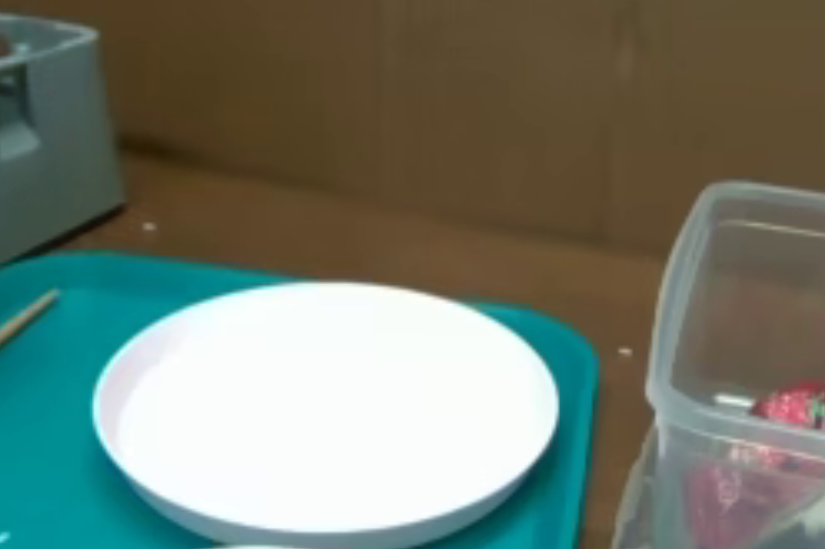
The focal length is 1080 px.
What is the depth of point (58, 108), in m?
0.609
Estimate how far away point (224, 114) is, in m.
0.708
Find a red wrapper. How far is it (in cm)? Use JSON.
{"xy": [750, 487], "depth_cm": 30.2}
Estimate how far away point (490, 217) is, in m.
0.668
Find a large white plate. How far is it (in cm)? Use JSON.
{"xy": [327, 414], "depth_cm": 45.2}
